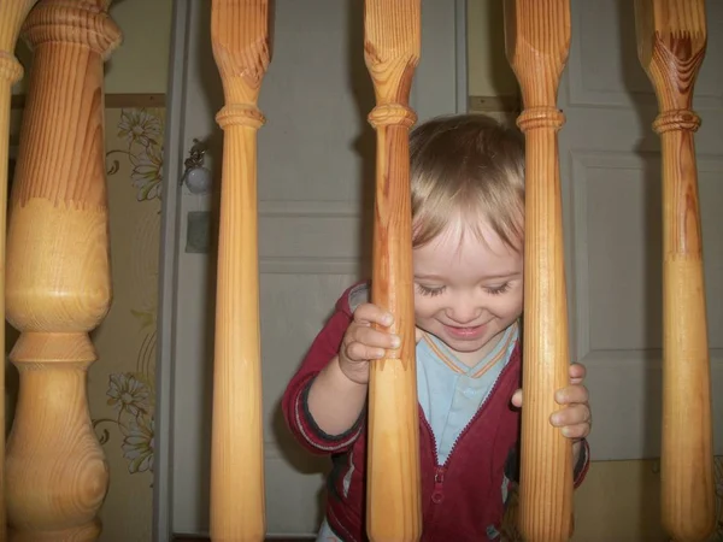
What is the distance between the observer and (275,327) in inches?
70.8

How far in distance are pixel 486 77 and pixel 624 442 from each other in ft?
4.02

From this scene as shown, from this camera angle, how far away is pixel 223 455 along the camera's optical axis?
42cm

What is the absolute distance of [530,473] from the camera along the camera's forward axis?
419 millimetres

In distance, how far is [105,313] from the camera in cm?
47

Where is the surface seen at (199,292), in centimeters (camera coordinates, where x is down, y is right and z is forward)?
(7, -52, 180)

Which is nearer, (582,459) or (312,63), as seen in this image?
(582,459)

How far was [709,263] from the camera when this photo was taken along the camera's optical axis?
1.71 metres

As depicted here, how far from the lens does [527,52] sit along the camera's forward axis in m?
0.43

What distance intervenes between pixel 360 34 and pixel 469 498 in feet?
5.04

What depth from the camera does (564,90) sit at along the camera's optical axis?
1771mm

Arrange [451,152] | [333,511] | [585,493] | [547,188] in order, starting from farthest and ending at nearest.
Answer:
[585,493] → [333,511] → [451,152] → [547,188]

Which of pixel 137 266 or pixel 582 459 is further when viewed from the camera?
pixel 137 266

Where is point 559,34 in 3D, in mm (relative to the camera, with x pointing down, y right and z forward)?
(-180, 151, 428)

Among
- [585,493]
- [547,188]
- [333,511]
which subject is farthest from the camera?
[585,493]

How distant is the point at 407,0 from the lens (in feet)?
1.40

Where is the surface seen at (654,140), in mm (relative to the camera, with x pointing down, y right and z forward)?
(-407, 914, 1747)

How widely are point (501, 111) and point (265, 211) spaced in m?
0.84

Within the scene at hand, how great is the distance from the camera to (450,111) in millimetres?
1833

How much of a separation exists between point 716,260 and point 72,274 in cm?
183

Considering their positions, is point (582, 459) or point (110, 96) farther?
point (110, 96)

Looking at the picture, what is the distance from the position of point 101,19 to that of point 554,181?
1.28ft

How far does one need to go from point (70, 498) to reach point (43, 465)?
3 cm
